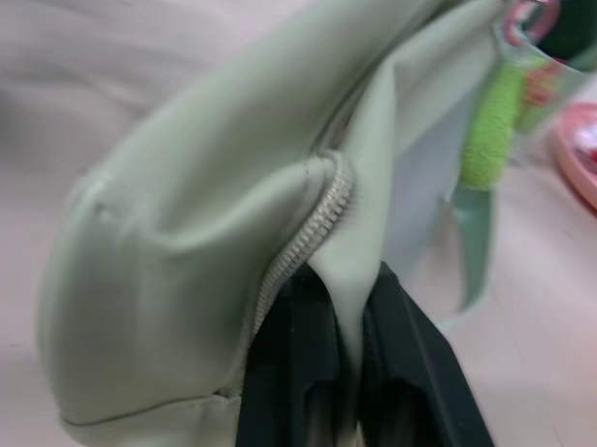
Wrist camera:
Find the distance between the zipper at (312, 230) and the camera. I need it in cm.
Answer:
7.1
